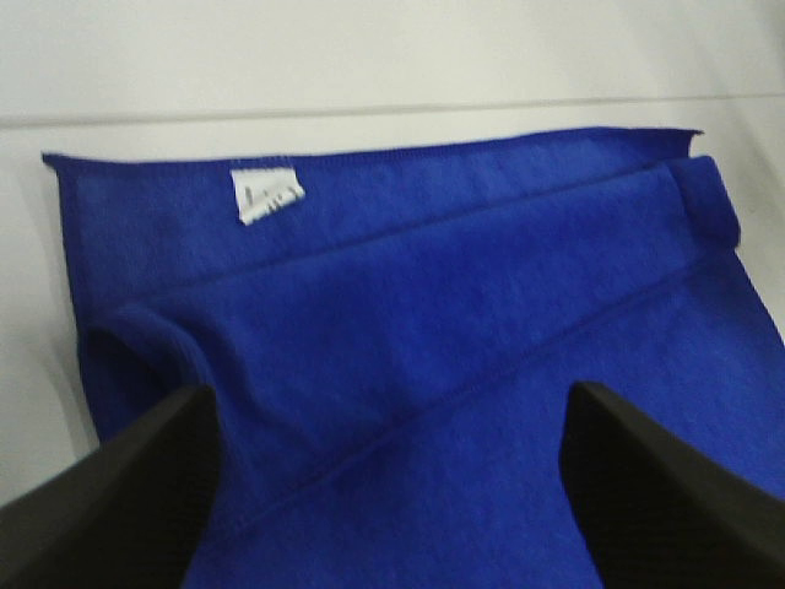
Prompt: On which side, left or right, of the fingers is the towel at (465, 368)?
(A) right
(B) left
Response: (A) right

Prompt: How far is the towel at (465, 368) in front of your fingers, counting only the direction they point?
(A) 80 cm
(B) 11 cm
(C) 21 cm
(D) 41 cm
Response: (B) 11 cm

